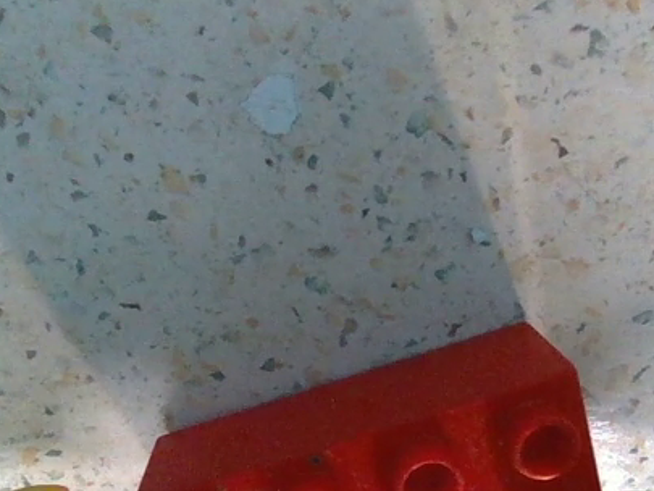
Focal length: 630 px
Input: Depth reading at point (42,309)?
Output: 3.9 in
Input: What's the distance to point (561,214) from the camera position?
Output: 3.8 in
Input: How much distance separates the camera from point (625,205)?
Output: 3.8 in
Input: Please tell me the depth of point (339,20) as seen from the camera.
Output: 3.6 in
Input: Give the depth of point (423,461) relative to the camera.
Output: 3.2 in
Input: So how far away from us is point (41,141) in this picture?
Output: 3.7 in
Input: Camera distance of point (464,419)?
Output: 3.3 in
